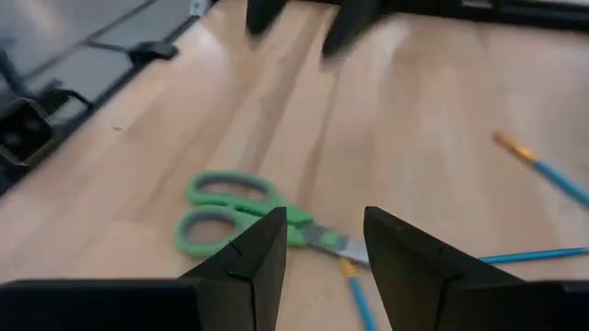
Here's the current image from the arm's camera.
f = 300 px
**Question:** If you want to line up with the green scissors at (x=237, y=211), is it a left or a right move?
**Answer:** Hmm, left.

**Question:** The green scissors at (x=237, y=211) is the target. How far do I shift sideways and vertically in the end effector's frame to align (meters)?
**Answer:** Move 0.054 meters to the left and 0.052 meters down.

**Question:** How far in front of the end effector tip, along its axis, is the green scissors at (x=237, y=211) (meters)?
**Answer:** About 0.099 meters, forward only.

